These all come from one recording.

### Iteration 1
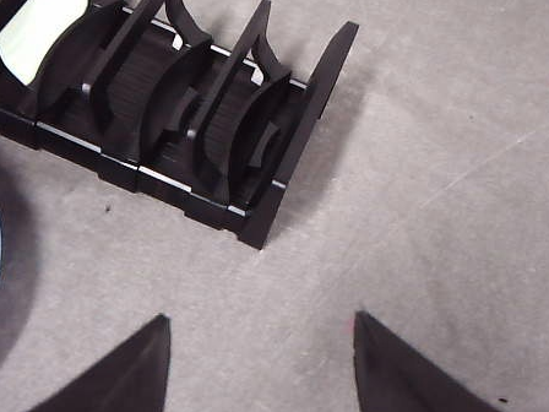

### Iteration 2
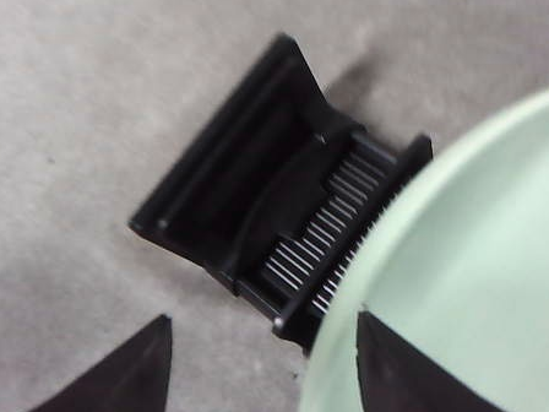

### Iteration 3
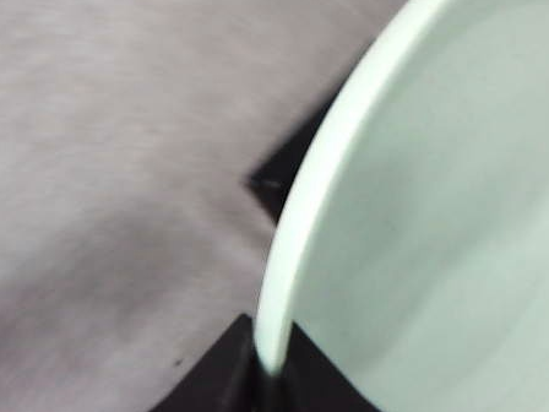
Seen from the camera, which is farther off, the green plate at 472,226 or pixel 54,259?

pixel 54,259

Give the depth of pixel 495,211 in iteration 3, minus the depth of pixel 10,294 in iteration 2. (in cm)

-17.7

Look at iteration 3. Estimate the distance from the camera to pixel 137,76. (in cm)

45.6

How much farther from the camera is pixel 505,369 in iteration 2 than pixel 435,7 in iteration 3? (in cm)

8.9

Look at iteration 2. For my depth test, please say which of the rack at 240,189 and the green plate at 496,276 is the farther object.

rack

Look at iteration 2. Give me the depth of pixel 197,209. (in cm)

26.0

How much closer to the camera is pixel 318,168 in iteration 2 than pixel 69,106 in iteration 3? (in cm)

17.9

